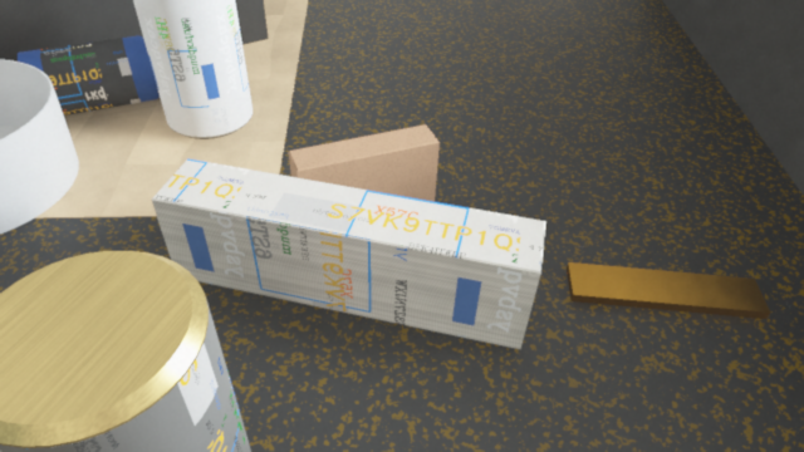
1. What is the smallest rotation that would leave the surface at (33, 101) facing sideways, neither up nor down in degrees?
3
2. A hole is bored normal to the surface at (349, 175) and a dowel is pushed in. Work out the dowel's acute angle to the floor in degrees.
0
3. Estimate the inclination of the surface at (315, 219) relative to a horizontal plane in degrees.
0
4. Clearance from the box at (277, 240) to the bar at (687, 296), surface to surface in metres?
0.026
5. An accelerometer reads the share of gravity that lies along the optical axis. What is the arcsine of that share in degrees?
42
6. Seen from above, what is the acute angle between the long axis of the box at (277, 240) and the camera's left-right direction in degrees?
14
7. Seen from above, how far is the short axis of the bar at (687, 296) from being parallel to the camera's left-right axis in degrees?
86
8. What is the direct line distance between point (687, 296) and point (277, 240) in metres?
0.233
